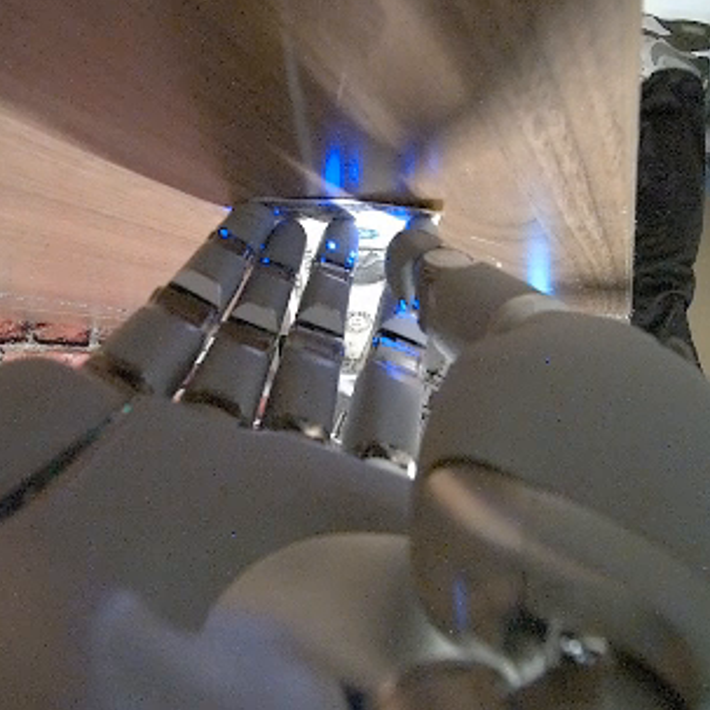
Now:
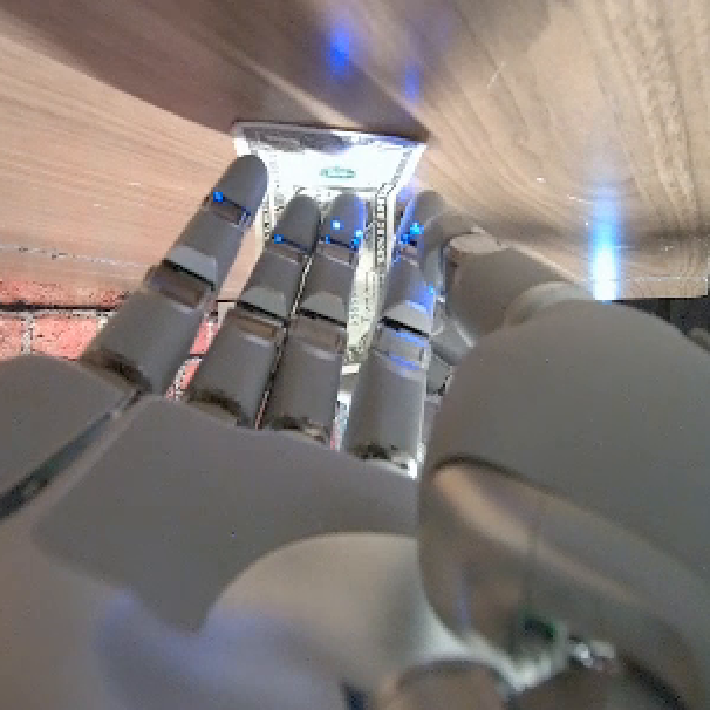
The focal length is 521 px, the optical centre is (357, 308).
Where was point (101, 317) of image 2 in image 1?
out of view
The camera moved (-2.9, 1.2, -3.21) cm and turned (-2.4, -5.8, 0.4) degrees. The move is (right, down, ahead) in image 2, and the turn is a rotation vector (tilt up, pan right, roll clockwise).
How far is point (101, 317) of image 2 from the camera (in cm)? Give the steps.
Same point in image 1: out of view, so can't triangulate
Estimated depth ≈ 75.0 cm
